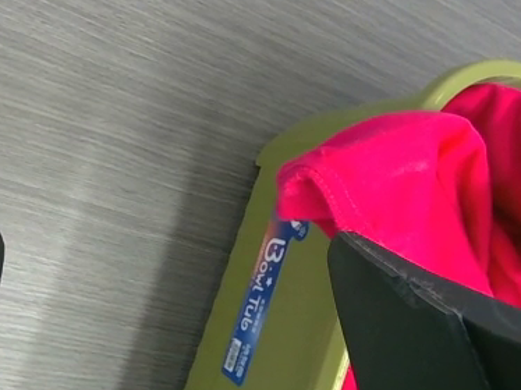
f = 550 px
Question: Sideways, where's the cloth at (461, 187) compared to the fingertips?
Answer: right 13 cm

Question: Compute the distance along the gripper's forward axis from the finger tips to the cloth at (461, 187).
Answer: 7 cm

